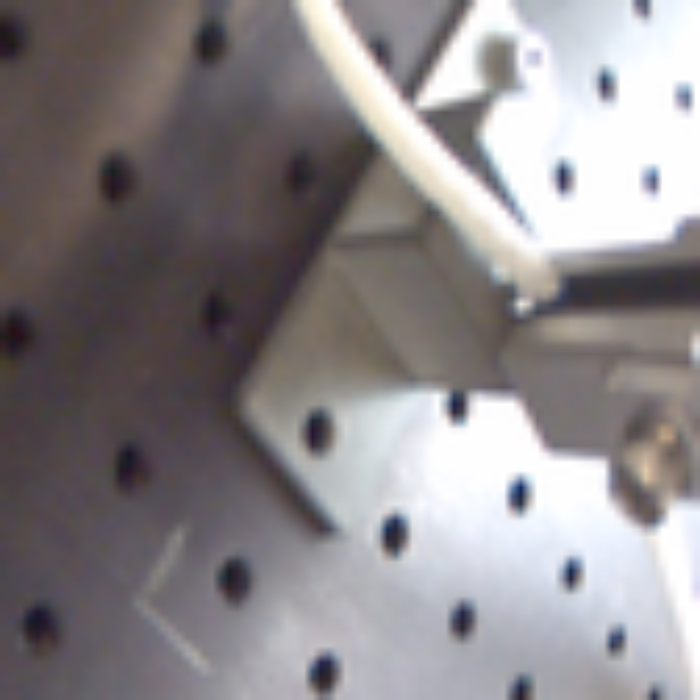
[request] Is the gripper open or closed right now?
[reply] Can't tell, no gripper jaws are clearly visible in this view.
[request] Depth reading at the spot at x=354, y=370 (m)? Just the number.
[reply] 0.159
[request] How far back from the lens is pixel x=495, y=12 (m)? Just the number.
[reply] 0.175
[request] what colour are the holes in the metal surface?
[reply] They look black.
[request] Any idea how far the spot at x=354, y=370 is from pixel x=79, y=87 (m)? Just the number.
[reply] 0.062
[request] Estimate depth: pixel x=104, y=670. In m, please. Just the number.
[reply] 0.137
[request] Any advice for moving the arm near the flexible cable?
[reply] Go slow, don't snag it
